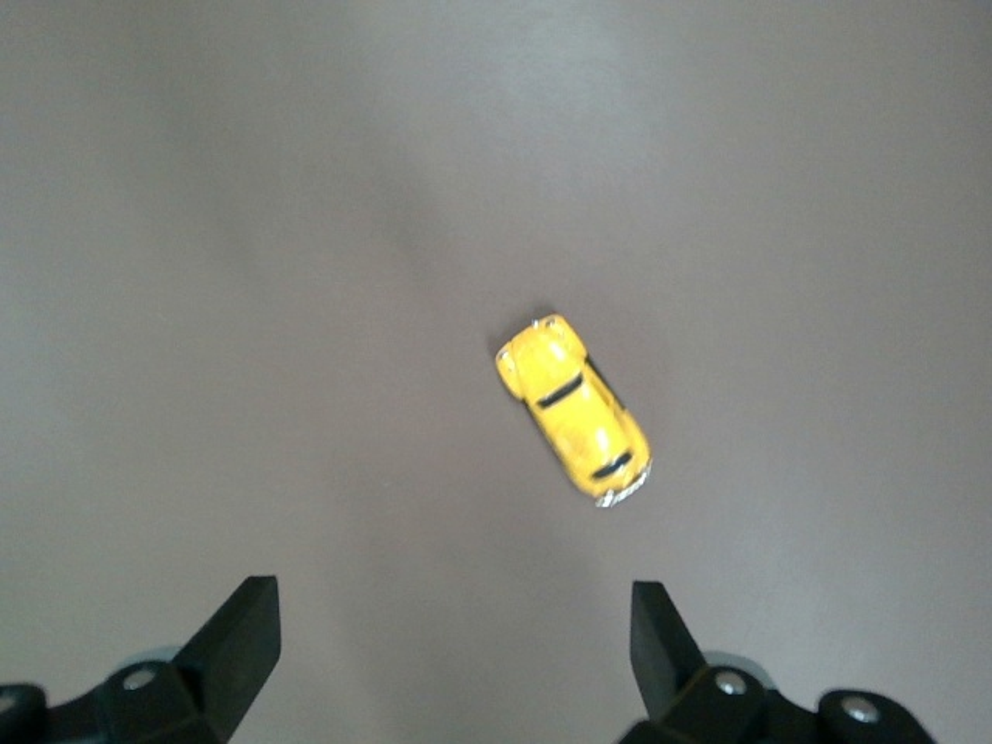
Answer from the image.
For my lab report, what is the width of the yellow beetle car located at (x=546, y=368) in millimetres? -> 42
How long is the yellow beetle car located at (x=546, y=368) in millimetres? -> 108
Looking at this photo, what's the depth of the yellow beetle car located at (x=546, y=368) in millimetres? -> 314
